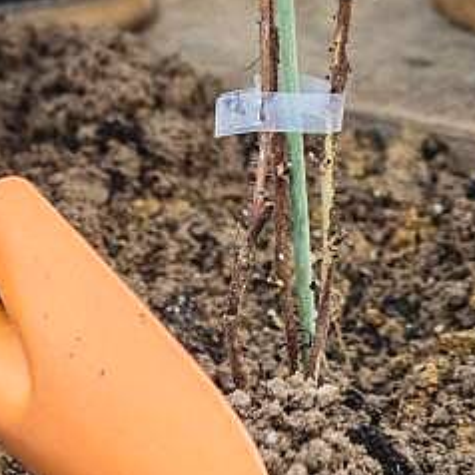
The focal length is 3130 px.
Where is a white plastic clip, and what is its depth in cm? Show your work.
Location: (280, 112)
Edges: (214, 114), (342, 108)
Span in pixels = √((342 - 214)² + (114 - 108)²) = 128 px
Real span ≈ 4.4 cm
Depth = focal length × real span / span in pixels = 3130 × 4.4 / 128 = 107.6 cm
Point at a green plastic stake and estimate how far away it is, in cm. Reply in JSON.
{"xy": [286, 40], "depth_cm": 108.4}
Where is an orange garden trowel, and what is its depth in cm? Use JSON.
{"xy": [88, 376], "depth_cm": 105.7}
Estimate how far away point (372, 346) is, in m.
1.215
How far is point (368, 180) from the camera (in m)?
1.330
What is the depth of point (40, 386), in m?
1.060
